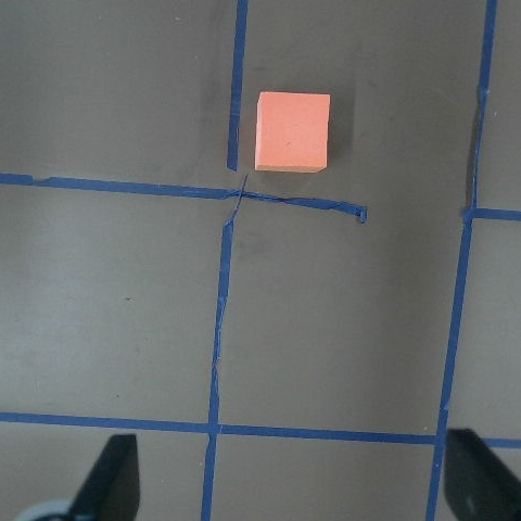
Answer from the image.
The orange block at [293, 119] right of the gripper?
yes
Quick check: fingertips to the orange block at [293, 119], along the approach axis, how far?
0.280 m
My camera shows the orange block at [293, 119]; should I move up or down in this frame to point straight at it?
up
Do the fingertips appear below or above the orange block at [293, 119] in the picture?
below
